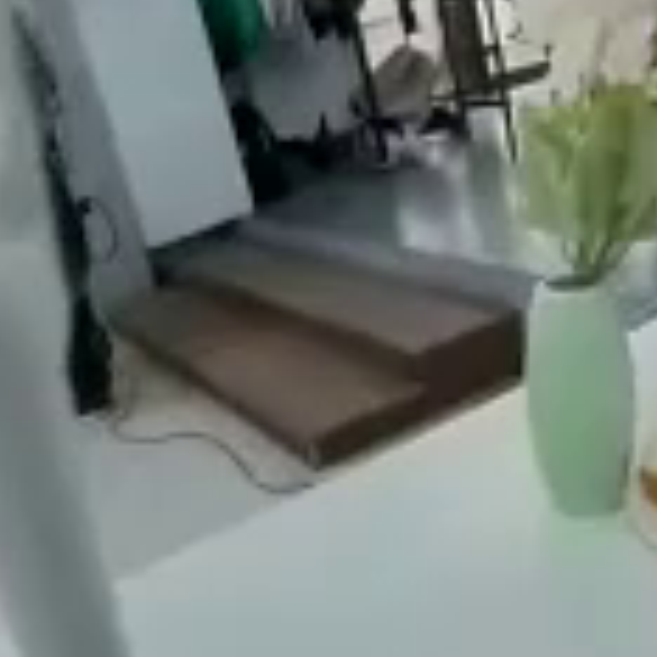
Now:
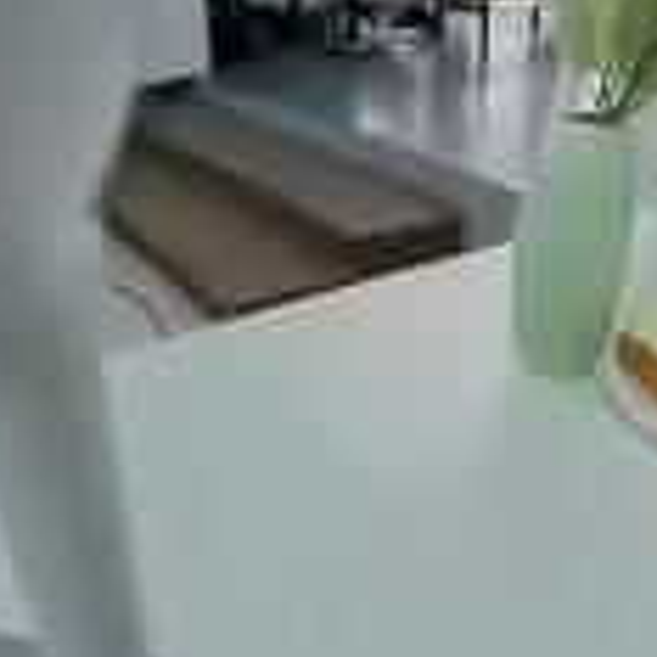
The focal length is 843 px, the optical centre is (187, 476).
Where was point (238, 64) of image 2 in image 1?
[279, 199]
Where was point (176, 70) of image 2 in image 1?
[221, 214]
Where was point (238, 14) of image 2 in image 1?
[270, 150]
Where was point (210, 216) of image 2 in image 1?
[277, 352]
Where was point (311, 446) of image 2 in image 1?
[368, 618]
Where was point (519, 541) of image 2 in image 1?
out of view
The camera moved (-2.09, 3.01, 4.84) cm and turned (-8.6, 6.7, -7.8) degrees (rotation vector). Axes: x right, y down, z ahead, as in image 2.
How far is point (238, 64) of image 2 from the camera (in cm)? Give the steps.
In image 1: (279, 199)
Lens distortion: too large to triangulate
Depth by eye ~ 339.6 cm
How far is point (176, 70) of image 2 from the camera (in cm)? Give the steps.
In image 1: (221, 214)
Lens distortion: too large to triangulate
Depth by eye ~ 318.1 cm
